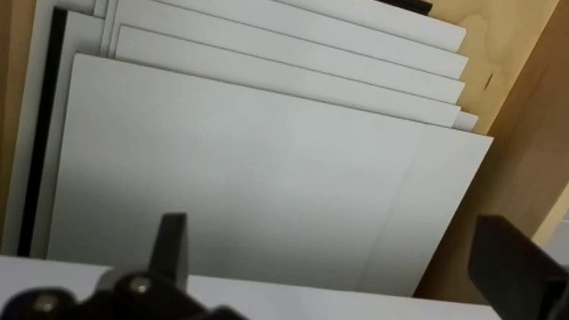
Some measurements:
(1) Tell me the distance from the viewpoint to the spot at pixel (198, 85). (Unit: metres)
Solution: It's about 0.315 metres away.
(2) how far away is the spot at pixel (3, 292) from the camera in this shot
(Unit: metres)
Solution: Its depth is about 0.213 metres.
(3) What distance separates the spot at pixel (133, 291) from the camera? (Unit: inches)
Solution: The depth is 4.3 inches.
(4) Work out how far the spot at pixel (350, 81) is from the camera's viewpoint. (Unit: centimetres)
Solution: Looks like 34.7 centimetres.
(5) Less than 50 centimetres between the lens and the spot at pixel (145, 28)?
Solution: yes
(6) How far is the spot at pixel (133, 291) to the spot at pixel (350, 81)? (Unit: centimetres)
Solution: About 26.1 centimetres.
